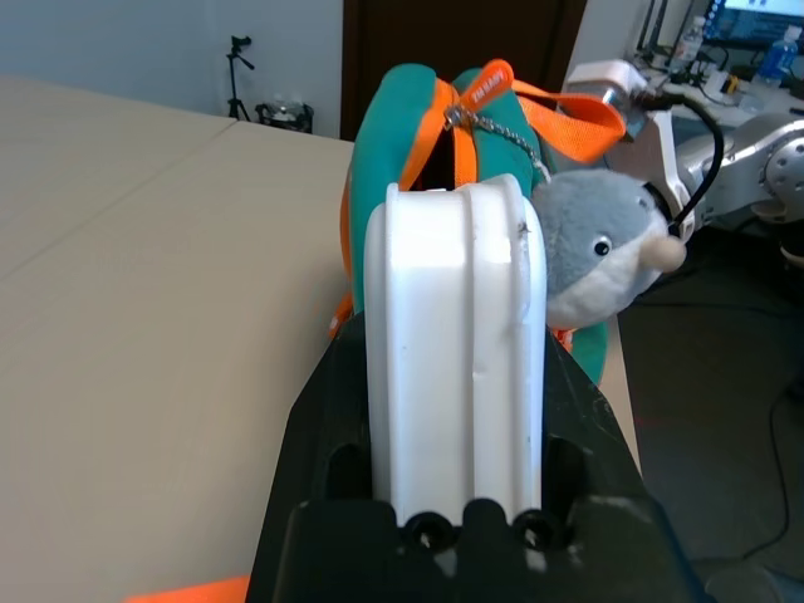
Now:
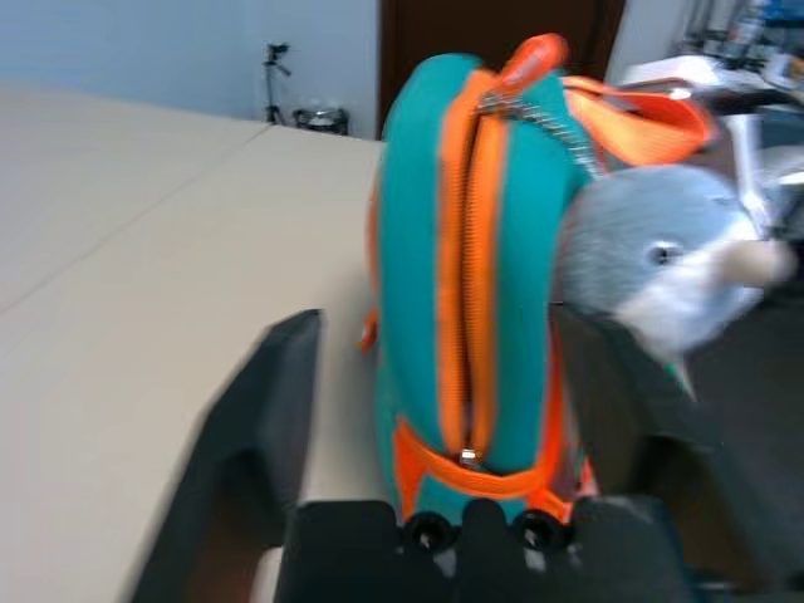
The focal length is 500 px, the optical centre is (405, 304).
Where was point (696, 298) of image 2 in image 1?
[625, 280]
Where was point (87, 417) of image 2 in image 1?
[66, 401]
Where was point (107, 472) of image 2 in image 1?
[89, 453]
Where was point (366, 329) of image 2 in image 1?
[335, 320]
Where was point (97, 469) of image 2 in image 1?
[79, 449]
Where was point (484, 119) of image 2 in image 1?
[456, 130]
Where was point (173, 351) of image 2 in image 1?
[150, 339]
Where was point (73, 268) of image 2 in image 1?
[43, 257]
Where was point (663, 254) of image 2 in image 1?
[602, 247]
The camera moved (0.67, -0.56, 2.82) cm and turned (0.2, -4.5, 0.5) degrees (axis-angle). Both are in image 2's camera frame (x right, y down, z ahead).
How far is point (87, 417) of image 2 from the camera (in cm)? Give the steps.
Same point in image 1: (66, 401)
Lens distortion: small
With the camera's turn undone = (66, 401) rotated by (-0.2, 4.5, -0.5) degrees = (121, 401)
Disparity in x = 121 - 87 = 34 px
Pixels from centre = 121 - 405 = -284 px
Depth = (focal length * move right - pixels from centre * move ahead) / disparity = (500 * 0.67 - (-284) * 2.82) / 34 = (335 - (-800.88)) / 34 = 1135.88 / 34 = 33.4 cm
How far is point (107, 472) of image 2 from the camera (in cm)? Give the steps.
Same point in image 1: (89, 453)
Lens distortion: small
With the camera's turn undone = (89, 453) rotated by (-0.2, 4.5, -0.5) degrees = (142, 451)
Disparity in x = 142 - 107 = 35 px
Pixels from centre = 142 - 405 = -263 px
Depth = (focal length * move right - pixels from centre * move ahead) / disparity = (500 * 0.67 - (-263) * 2.82) / 35 = (335 - (-741.66)) / 35 = 1076.66 / 35 = 30.8 cm
